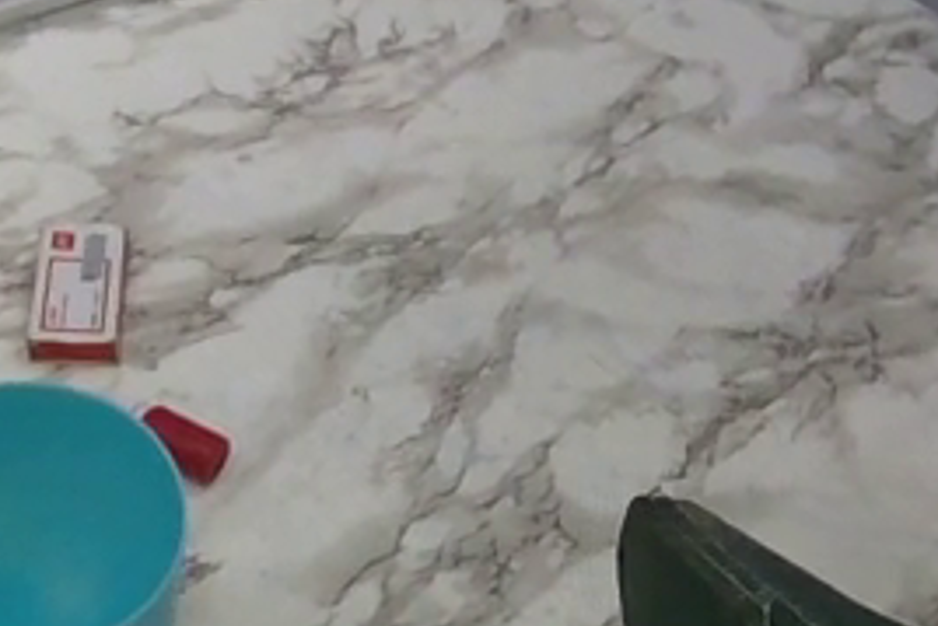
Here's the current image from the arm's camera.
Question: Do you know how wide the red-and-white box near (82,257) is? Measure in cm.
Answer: ~3.6 cm.

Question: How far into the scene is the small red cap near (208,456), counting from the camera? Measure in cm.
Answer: ~54.0 cm.

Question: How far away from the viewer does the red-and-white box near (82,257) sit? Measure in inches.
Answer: ~23.7 in.

